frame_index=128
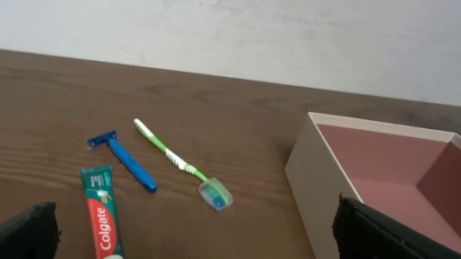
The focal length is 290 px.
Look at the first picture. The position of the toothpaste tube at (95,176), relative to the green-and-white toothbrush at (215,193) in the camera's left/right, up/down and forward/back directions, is 13.2 cm left, 1.8 cm up and 0.0 cm forward.
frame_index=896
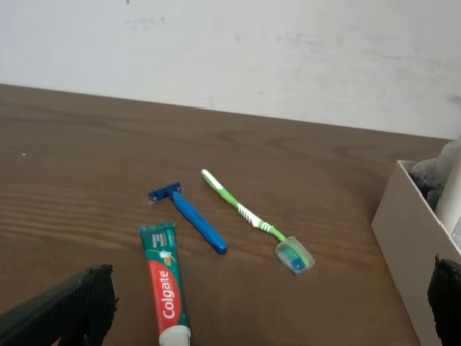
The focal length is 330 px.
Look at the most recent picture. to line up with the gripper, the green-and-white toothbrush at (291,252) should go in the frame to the left.
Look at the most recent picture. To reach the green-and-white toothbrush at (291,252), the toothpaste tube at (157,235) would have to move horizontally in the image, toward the right.
